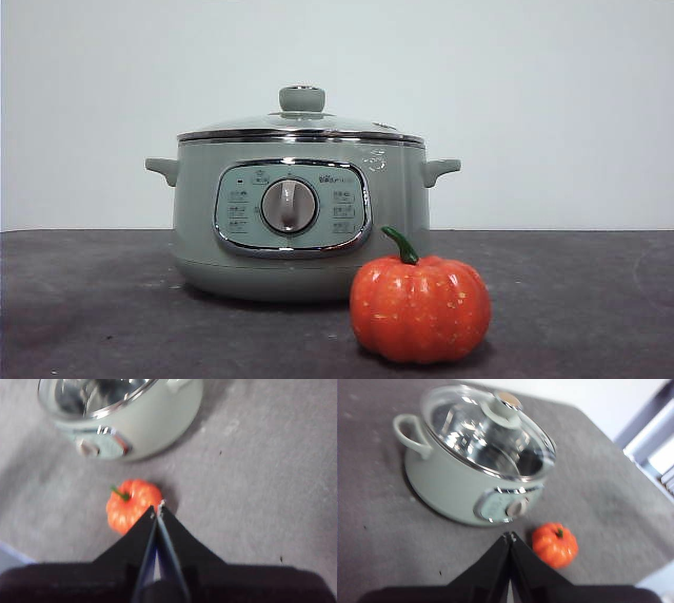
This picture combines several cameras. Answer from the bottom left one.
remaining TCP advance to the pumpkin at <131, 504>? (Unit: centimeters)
~19.6cm
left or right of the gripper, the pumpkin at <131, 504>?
Left
